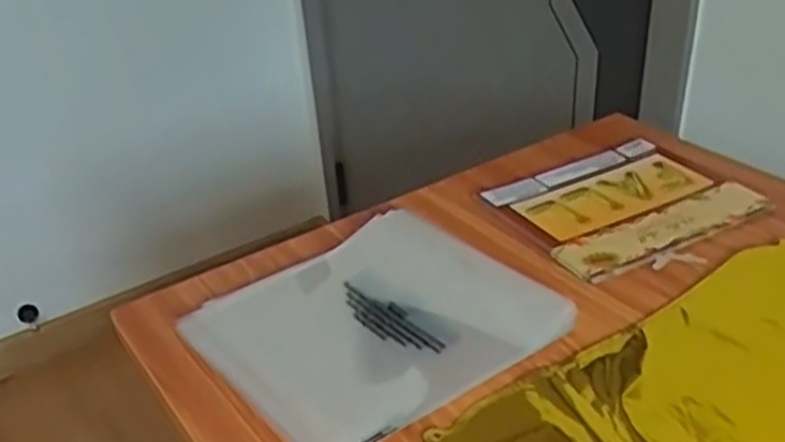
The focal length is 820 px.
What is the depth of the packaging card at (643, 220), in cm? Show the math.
Endpoints: (481, 194), (769, 205)
Actual span ≈ 25.0 cm
Apparent span = √((769 − 481)² + (205 − 194)²) = 288 px
Depth = focal length × actual span / apparent span = 820 × 25.0 / 288 = 71.2 cm
